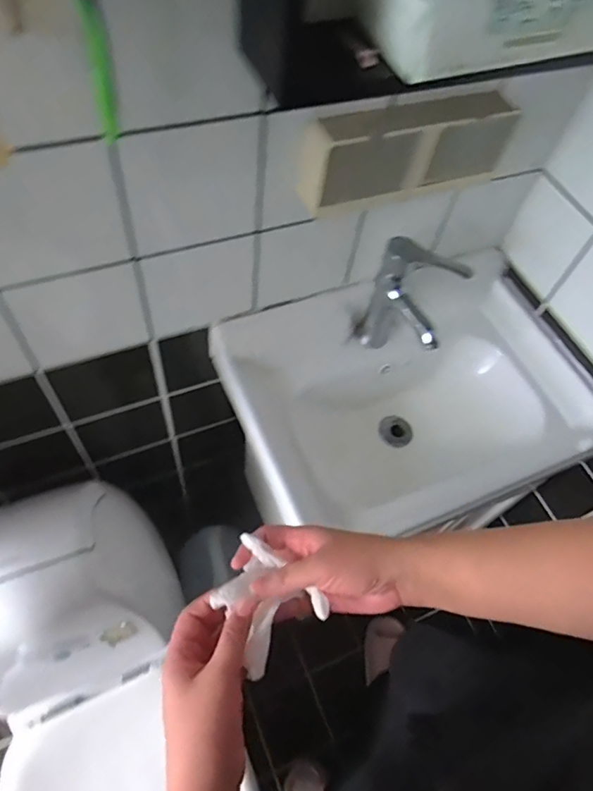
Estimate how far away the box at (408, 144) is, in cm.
59.8
